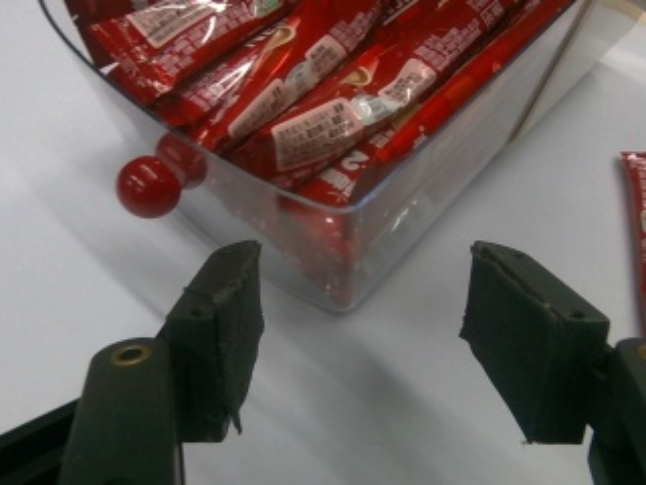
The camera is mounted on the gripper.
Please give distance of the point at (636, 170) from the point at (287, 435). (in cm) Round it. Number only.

18

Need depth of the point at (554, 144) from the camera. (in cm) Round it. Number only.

21

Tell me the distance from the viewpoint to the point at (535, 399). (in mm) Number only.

73

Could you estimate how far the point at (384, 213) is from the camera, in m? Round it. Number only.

0.10

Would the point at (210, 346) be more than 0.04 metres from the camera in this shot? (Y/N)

Y

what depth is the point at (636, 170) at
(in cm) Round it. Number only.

19

